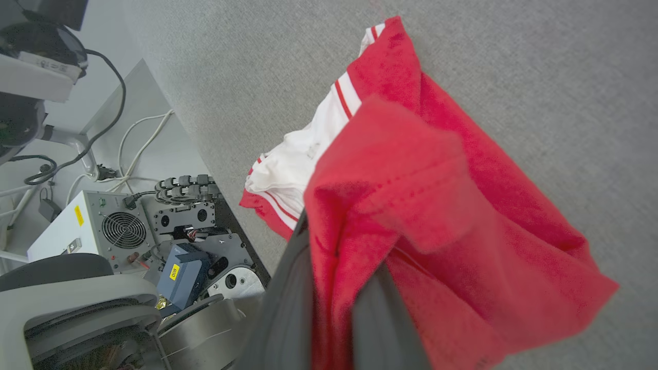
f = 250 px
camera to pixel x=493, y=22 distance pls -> 17.5 centimetres
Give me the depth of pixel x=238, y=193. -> 24.8 centimetres
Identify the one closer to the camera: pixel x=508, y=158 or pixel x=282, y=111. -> pixel x=508, y=158
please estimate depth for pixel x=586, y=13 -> 15.7 centimetres
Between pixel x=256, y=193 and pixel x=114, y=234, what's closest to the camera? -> pixel x=256, y=193
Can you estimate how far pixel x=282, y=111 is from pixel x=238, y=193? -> 9.1 centimetres
